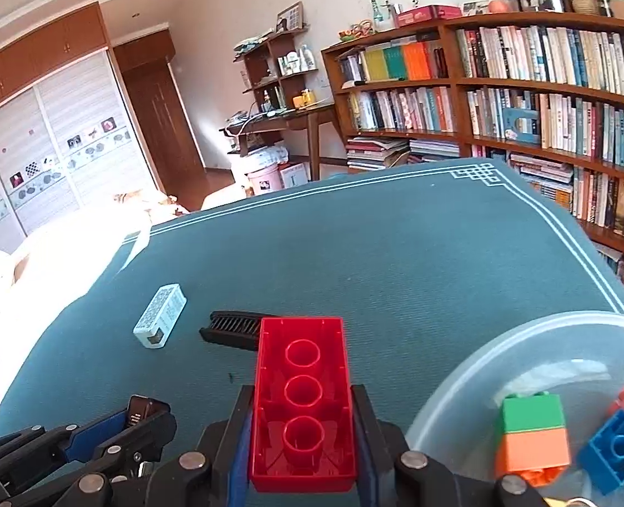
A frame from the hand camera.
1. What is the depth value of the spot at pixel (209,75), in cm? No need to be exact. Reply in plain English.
347 cm from the camera.
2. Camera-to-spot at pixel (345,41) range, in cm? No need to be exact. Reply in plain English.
Depth: 153 cm.
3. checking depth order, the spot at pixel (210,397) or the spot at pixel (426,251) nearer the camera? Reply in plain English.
That would be the spot at pixel (210,397).
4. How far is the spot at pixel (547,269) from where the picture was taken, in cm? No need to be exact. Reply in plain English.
24 cm or so.
